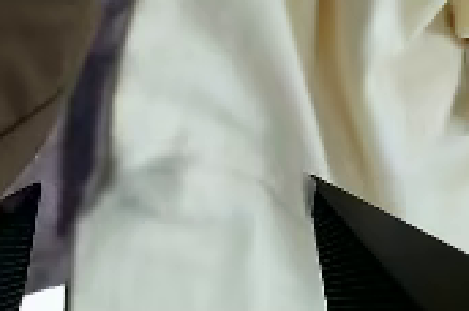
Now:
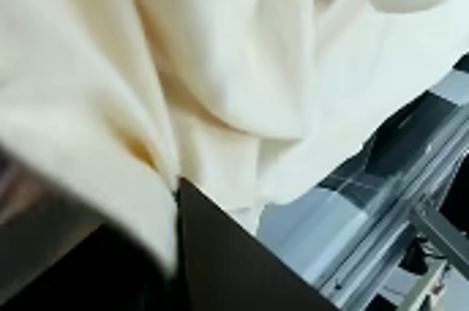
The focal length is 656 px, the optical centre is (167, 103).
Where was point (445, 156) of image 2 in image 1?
out of view
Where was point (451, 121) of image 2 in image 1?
out of view
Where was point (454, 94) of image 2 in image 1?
out of view
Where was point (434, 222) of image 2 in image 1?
out of view
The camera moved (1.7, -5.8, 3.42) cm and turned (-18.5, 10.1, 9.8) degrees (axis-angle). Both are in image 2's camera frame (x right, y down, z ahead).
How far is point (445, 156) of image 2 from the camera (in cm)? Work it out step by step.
Same point in image 1: out of view, so can't triangulate
Estimated depth ≈ 74.2 cm
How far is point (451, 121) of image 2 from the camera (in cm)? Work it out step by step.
Same point in image 1: out of view, so can't triangulate
Estimated depth ≈ 67.0 cm
